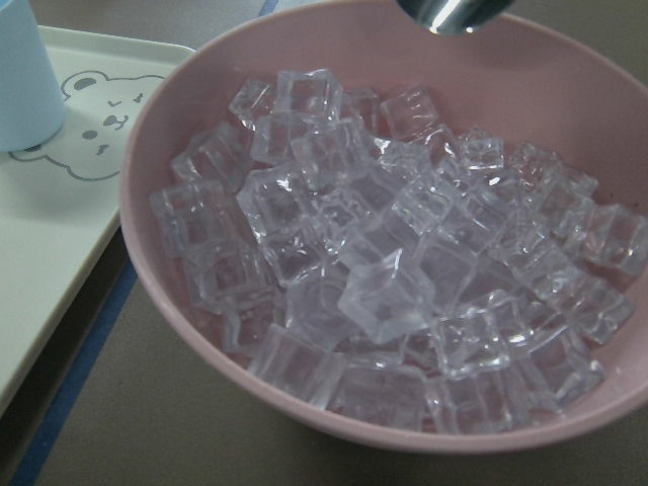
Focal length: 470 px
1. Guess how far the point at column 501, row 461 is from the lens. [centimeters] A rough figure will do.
19 centimeters from the camera.
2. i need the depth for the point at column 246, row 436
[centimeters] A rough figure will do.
Maybe 20 centimeters.
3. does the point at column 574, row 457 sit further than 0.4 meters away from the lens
No
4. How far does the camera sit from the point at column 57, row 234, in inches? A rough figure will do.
Around 10 inches.
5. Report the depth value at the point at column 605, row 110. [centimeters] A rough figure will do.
Close to 19 centimeters.
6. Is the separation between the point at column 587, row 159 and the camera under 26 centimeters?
Yes
